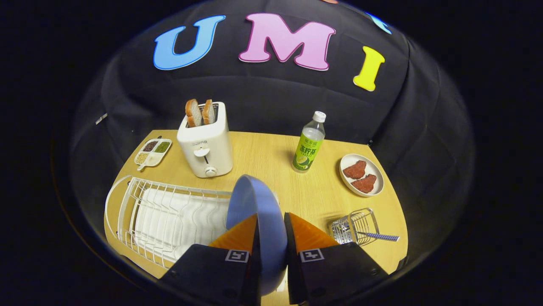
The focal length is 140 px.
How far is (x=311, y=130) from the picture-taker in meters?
0.323

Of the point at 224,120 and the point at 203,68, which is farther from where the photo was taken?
the point at 203,68

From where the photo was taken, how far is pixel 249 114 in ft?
1.788

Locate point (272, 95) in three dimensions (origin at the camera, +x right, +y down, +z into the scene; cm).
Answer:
(-0.9, -28.2, 49.4)

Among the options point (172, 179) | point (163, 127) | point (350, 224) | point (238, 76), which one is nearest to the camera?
point (350, 224)

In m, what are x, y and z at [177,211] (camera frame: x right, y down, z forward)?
(-0.245, 0.150, 0.259)

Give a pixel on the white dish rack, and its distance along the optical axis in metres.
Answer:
(165, 212), 0.243 metres

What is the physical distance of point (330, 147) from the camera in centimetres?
55.4

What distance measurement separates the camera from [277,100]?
1.682 ft

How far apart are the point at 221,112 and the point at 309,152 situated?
263 millimetres

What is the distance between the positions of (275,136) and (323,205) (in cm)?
35.7

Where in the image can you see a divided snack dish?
[152,151]

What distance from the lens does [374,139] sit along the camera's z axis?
31.42 inches

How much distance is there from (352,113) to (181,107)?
2.669 feet

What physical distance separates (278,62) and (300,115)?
28.7 cm

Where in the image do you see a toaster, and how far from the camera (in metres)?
[205, 144], 0.271 metres

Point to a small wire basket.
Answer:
(356,225)

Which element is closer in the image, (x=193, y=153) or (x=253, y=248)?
(x=253, y=248)

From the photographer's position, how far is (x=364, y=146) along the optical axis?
23.61 inches

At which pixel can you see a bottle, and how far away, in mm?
(309, 144), 340 mm

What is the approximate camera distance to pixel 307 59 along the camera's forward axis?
0.377 m

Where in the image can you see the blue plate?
(258, 212)

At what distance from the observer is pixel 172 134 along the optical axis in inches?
18.82
